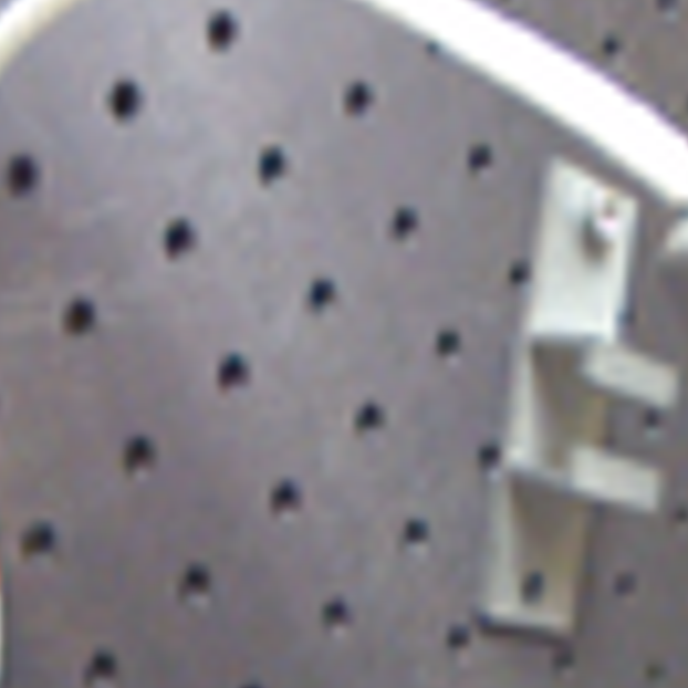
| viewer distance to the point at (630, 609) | 11.7 inches |
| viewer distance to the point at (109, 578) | 8.9 inches |
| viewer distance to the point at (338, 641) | 10.0 inches |
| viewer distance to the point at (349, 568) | 10.0 inches |
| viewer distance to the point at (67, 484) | 8.7 inches |
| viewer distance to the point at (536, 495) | 10.9 inches |
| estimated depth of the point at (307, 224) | 9.7 inches |
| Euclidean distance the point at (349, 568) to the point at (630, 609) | 3.6 inches |
